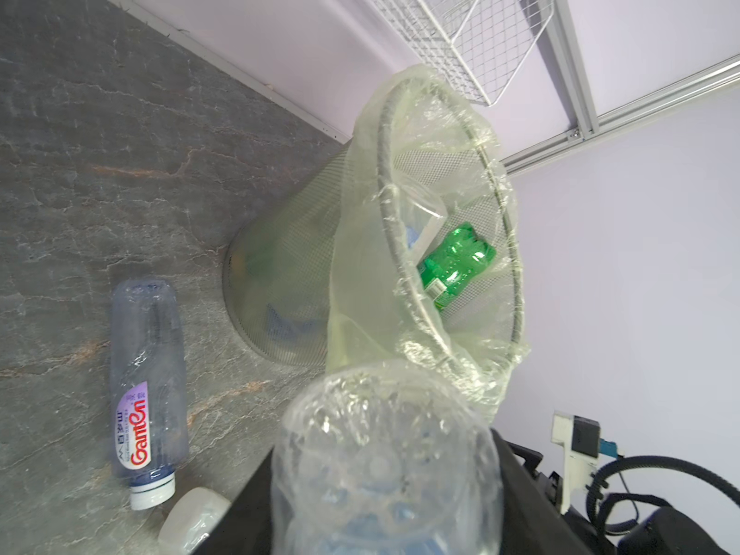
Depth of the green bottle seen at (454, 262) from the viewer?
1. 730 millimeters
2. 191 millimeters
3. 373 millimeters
3. 373 millimeters
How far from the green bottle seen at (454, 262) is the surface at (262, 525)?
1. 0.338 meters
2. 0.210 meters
1. 0.338 meters
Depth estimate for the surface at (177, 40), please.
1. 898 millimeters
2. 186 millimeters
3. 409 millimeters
3. 409 millimeters
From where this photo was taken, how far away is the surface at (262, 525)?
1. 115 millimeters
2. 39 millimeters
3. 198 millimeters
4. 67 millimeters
4. 67 millimeters
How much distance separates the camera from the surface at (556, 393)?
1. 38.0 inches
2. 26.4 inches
2. 26.4 inches
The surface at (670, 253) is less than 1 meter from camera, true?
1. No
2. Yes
2. Yes
